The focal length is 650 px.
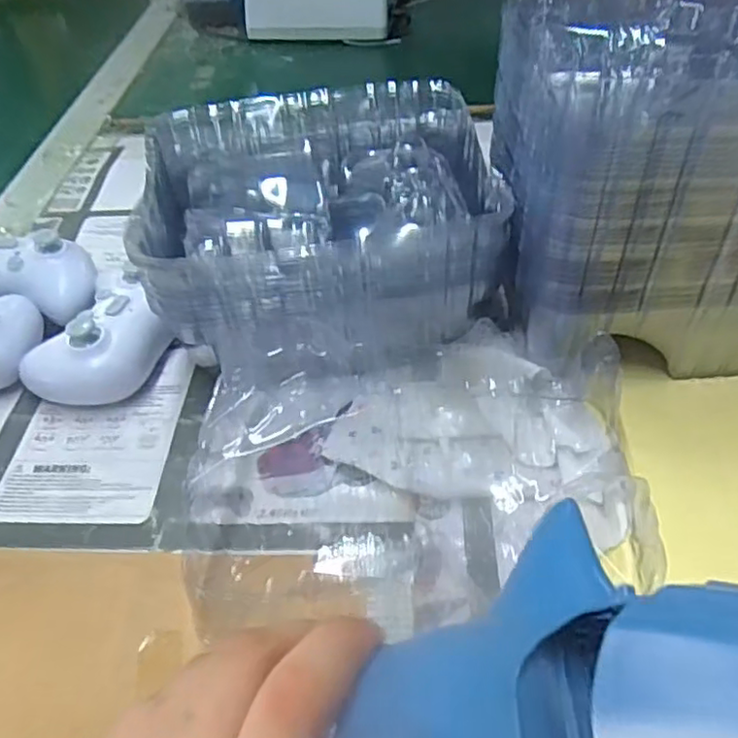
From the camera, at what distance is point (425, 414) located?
365 millimetres

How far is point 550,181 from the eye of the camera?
30.0cm

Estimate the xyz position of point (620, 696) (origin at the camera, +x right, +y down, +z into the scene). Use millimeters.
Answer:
(42, 54, 107)

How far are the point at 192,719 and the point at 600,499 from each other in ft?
0.76

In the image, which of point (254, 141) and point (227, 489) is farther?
point (254, 141)

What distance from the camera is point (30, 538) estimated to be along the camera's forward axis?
0.34m

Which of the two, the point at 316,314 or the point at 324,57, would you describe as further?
the point at 324,57

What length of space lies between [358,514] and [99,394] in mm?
173

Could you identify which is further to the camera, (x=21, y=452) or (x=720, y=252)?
(x=21, y=452)

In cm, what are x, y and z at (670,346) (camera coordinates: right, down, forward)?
(16.6, -1.3, 35.5)

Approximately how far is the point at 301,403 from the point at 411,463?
0.07m

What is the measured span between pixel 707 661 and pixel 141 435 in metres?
0.33

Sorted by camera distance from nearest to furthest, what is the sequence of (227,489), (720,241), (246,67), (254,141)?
1. (720,241)
2. (227,489)
3. (254,141)
4. (246,67)

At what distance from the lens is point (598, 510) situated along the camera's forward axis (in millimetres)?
317

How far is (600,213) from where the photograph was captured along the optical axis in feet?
0.97

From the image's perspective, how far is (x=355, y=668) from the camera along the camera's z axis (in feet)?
0.47

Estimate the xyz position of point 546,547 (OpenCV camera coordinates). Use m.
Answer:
(0.046, 0.046, 0.166)

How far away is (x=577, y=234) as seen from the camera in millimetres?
310

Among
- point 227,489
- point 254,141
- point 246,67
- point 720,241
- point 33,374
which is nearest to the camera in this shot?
point 720,241

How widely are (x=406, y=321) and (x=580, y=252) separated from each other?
0.351 ft

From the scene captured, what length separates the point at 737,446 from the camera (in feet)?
1.14

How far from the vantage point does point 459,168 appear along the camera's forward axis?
0.42 m

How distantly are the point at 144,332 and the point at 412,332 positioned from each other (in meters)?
0.16
